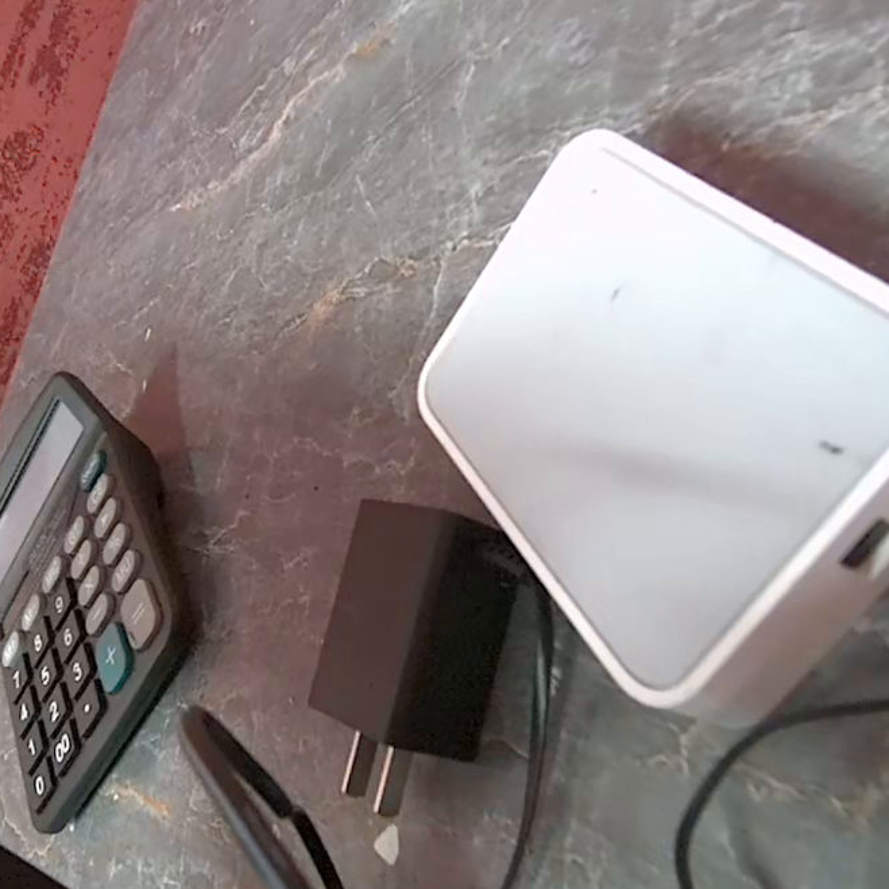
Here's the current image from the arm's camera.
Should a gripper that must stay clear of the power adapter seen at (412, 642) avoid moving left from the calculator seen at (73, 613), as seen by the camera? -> no
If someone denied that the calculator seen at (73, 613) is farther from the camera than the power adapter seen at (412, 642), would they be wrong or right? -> wrong
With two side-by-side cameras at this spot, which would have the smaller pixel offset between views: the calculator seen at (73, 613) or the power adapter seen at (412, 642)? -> the calculator
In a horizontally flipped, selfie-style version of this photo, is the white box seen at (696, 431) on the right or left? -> left
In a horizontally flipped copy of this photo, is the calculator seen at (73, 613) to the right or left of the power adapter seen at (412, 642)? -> right
